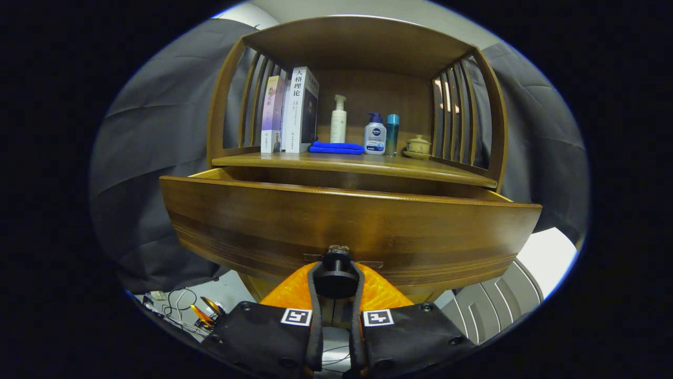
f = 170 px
Question: Which sits further from the lens, the slim teal bottle at pixel 392,134 or the drawer at pixel 347,226?
(1) the drawer
(2) the slim teal bottle
Answer: (2) the slim teal bottle

Question: dist the folded blue cloth at pixel 336,148 to the slim teal bottle at pixel 392,134?
(1) 105 mm
(2) 172 mm
Answer: (2) 172 mm

Question: Looking from the camera, how much further away is the white pump bottle at pixel 338,120 than pixel 349,204?
(1) 135 mm
(2) 297 mm
Answer: (2) 297 mm

Question: What depth would a depth sensor at the camera report for the small lidded ceramic cup at pixel 417,145?
(1) 446 mm
(2) 964 mm
(3) 206 mm
Answer: (1) 446 mm

Question: The desk at pixel 357,163 — depth?
(1) 427 mm
(2) 735 mm
(3) 248 mm
Answer: (3) 248 mm

